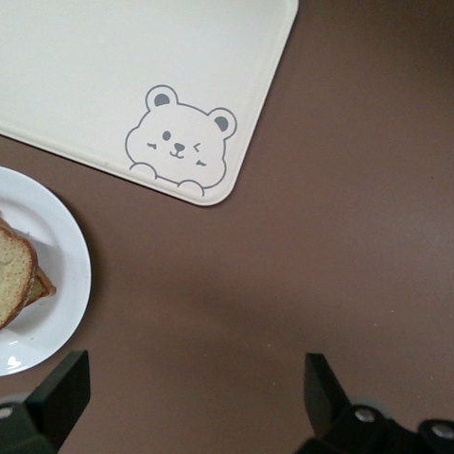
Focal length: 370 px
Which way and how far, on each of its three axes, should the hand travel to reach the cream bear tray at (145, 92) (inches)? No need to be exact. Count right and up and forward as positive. (-3, +7, +10)
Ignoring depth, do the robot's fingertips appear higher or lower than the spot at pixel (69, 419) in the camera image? higher
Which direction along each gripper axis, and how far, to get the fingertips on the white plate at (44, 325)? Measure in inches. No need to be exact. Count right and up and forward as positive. (-7, -3, +9)
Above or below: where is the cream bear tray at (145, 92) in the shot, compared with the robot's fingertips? above
